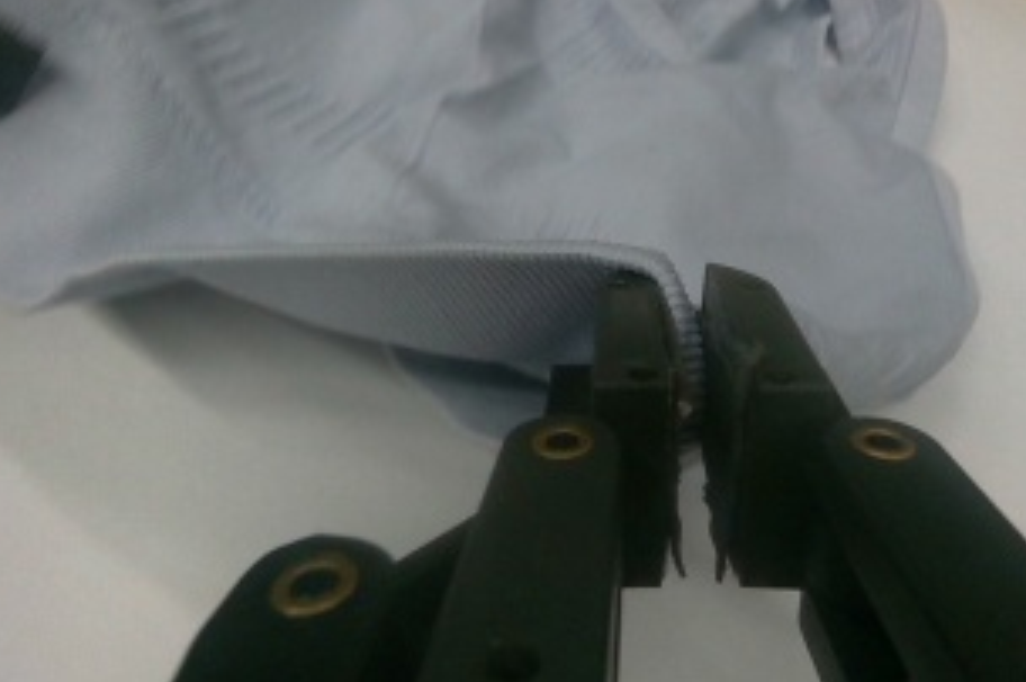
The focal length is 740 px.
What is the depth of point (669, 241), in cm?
20.1
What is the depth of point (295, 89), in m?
0.21
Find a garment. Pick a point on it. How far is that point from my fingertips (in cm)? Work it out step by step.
Where the fingertips would meet: at (664, 332), depth ≈ 11.2 cm
Garment: at (376, 116), depth ≈ 21.4 cm
Forward = object depth − fingertip depth = 21.4 − 11.2 = 10.2 cm
Right of the fingertips ≈ -7.6 cm
Down from the fingertips ≈ -5.7 cm
Straight-line distance = √(forward² + right² + down²) = √(10.2² + (-7.6)² + (-5.7)²) = 13.9 cm
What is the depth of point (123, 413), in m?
0.18
